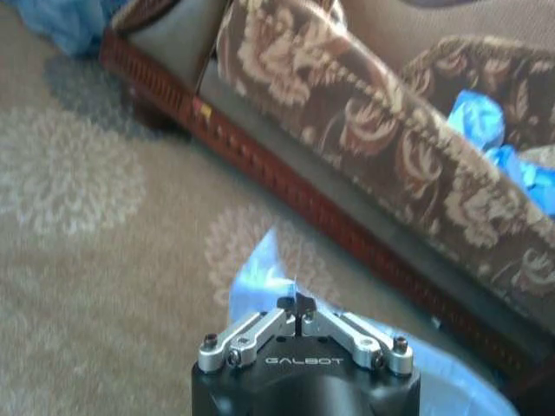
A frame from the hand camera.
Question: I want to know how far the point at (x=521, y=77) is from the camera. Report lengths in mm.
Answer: 1288

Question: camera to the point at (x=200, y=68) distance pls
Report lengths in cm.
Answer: 77.4

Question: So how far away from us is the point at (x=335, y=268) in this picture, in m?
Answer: 0.986

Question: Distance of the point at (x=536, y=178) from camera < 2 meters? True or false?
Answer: true

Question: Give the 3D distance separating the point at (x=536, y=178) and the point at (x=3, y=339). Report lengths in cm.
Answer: 144.4

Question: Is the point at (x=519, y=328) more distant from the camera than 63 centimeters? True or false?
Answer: true

